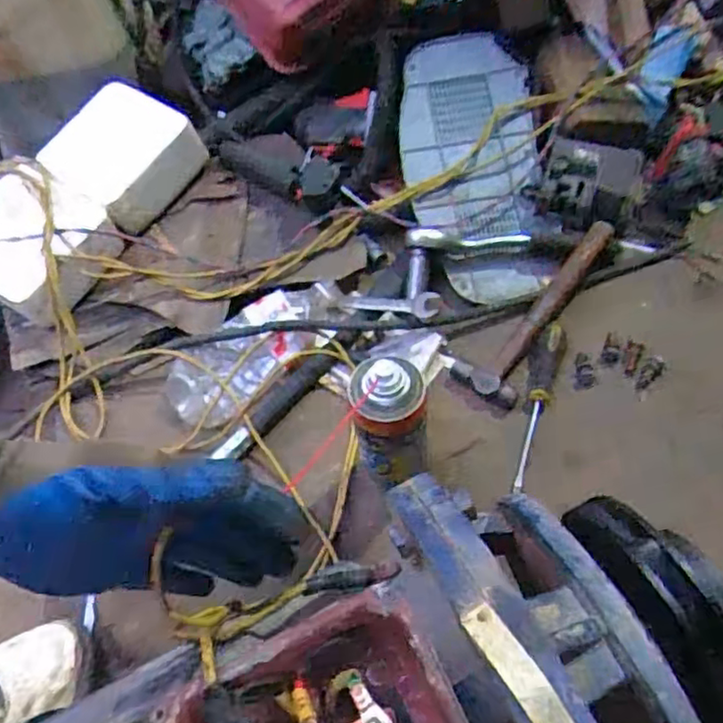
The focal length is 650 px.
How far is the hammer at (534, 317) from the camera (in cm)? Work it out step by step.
Edges: (613, 227), (459, 386)
Physical size across the line of sight ≈ 23.6 cm
Size in pixels = √((613 - 459)² + (386 - 227)²) = 221 px
Distance = focal length × physical size / size in pixels = 650 × 23.6 / 221 = 69.4 cm
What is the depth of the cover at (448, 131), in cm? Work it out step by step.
Edges: (452, 35), (489, 304)
Physical size across the line of sight ≈ 32.9 cm
Size in pixels = √((489 - 452)² + (304 - 35)²) = 272 px
Distance = focal length × physical size / size in pixels = 650 × 32.9 / 272 = 78.6 cm
